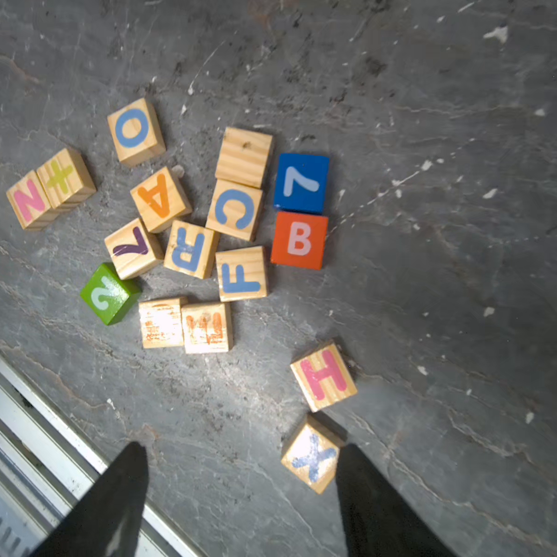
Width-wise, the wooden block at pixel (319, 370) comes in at 3 centimetres.
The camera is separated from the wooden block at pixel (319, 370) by 18 centimetres.
